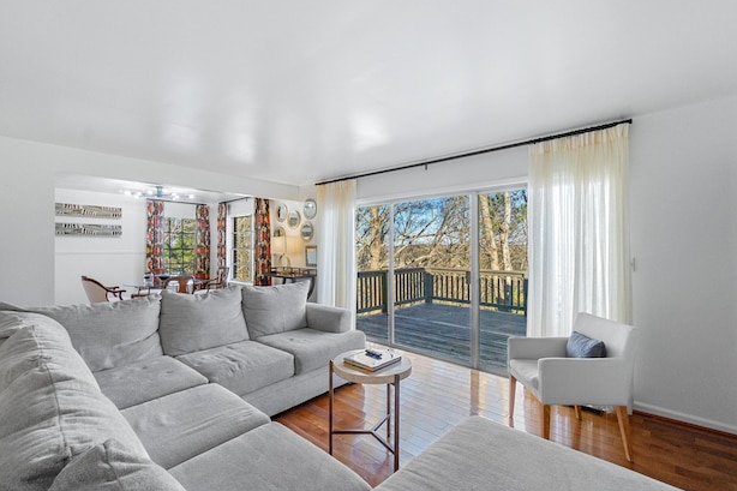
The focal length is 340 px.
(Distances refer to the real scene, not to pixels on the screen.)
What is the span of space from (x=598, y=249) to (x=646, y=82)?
1.24 metres

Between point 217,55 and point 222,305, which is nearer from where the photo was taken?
point 217,55

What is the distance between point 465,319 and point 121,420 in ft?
12.1

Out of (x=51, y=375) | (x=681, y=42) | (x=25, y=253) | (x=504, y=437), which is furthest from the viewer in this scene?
(x=25, y=253)

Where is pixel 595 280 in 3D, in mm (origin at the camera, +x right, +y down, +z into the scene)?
(1863, 286, 2800)

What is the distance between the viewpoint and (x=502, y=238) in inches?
143

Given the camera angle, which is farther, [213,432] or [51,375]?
[213,432]

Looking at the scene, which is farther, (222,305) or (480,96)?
(222,305)

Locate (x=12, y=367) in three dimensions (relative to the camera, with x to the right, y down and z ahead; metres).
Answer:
(-1.16, 0.40, 1.09)

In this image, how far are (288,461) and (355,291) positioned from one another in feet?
11.5

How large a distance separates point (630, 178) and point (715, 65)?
0.92m

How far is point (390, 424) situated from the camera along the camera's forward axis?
7.96ft

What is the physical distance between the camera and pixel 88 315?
2.24 metres

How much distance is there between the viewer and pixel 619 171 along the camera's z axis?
271cm

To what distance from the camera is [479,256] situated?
3699 millimetres

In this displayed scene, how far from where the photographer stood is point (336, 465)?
4.22ft

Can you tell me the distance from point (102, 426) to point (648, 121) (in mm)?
3691

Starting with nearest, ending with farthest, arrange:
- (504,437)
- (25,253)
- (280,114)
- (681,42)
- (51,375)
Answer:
(51,375) → (504,437) → (681,42) → (280,114) → (25,253)

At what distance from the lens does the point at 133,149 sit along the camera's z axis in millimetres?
3534

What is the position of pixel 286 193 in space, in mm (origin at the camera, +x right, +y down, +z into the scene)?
(-1346, -842, 5526)

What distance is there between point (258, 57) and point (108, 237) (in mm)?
6086

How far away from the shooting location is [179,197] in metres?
6.29

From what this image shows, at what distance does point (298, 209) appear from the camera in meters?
5.74
